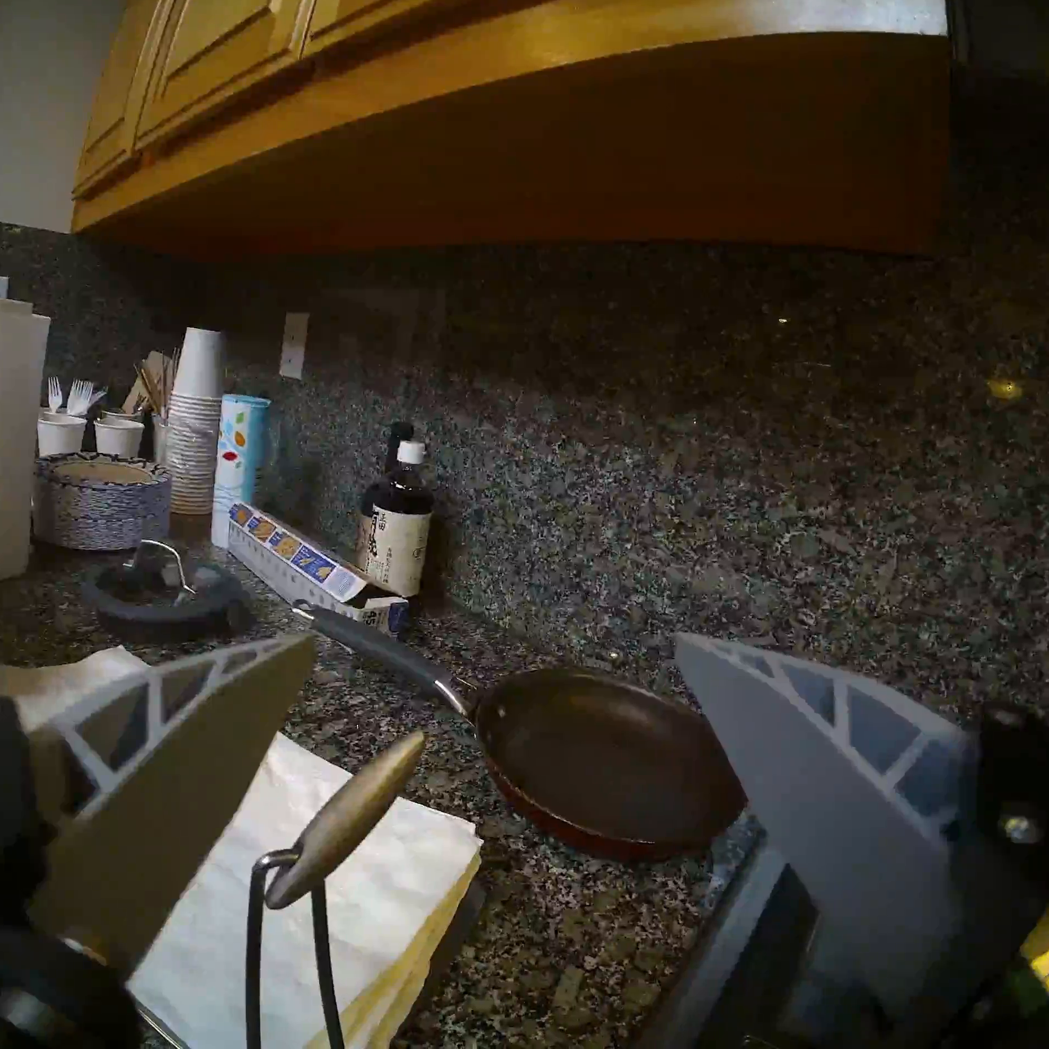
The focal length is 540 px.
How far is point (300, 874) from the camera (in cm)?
11.8
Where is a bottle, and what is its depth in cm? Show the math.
Position in the image: (391, 548)
Opposite edges: (362, 512), (430, 521)
Size in pixels = √((430 − 362)² + (521 − 512)²) = 69 px
Real size ≈ 8.0 cm
Depth = focal length × real size ÷ size in pixels = 540 × 8.0 ÷ 69 = 62.6 cm
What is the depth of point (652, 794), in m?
0.39
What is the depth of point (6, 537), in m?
0.50
